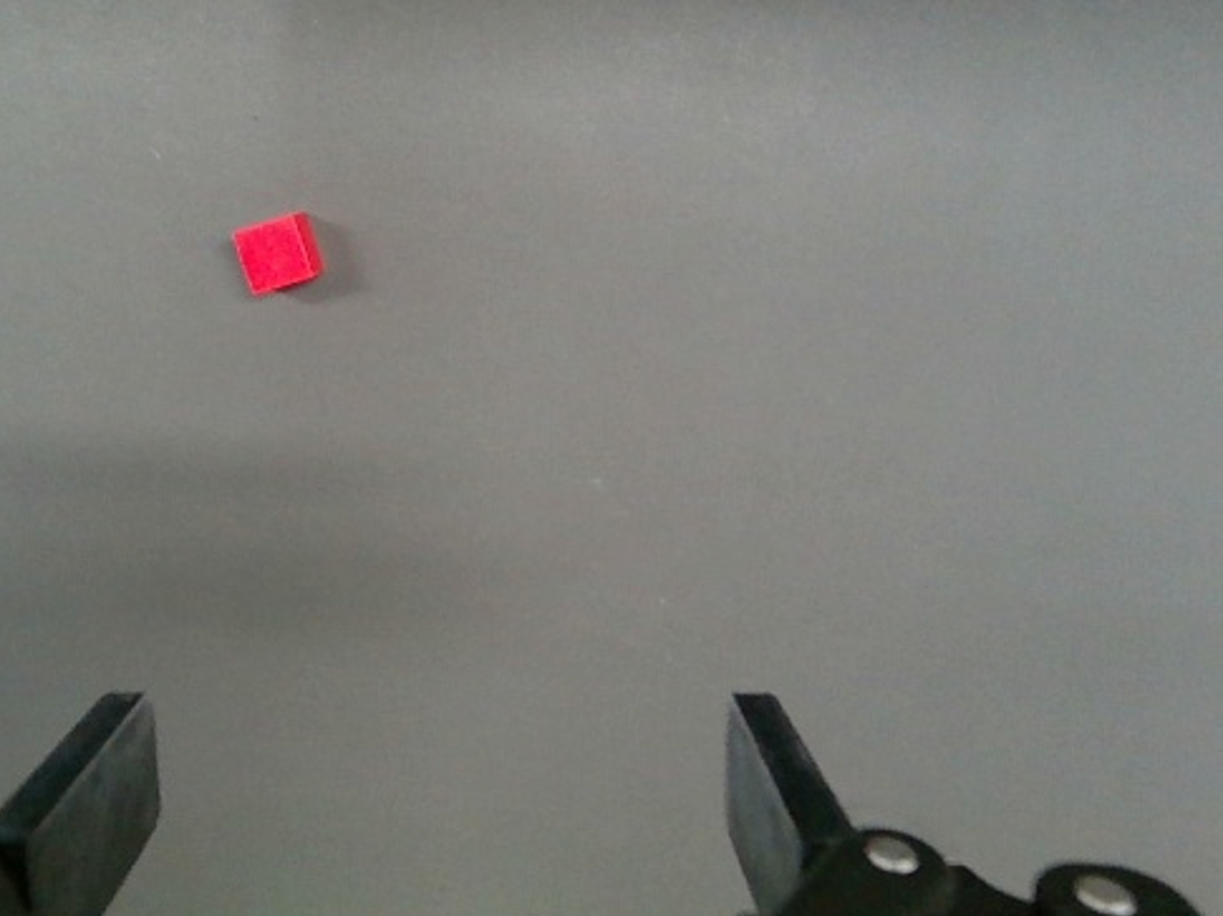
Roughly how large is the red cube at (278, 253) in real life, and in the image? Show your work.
Real size ~ 4.3 cm
Edge pixels: (243, 265), (315, 242)
Size in the image = sqrt((315 - 243)**2 + (265 - 242)**2) = 76 px
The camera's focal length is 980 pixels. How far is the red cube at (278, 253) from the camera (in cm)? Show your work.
Distance = focal length * real size / size in the image = 980 * 4.3 / 76 = 55.4 cm
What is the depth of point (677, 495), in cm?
59.2
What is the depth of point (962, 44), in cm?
54.4
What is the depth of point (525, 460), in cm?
58.9
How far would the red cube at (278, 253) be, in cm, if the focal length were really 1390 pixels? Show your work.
Distance = focal length * real size / size in the image = 1390 * 4.3 / 76 = 78.6 cm
